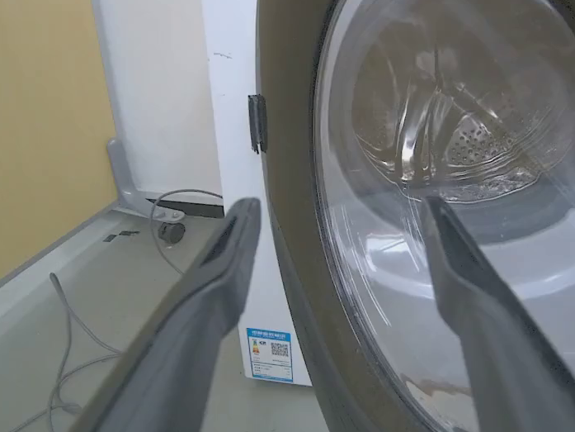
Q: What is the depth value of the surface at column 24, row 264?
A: Estimated at 950 millimetres.
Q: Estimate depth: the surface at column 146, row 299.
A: It's roughly 940 millimetres from the lens.
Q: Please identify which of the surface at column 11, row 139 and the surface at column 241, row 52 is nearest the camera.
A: The surface at column 241, row 52, by the look of it.
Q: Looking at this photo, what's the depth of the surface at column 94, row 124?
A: Looks like 1054 millimetres.
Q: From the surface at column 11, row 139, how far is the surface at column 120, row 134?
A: approx 303 millimetres
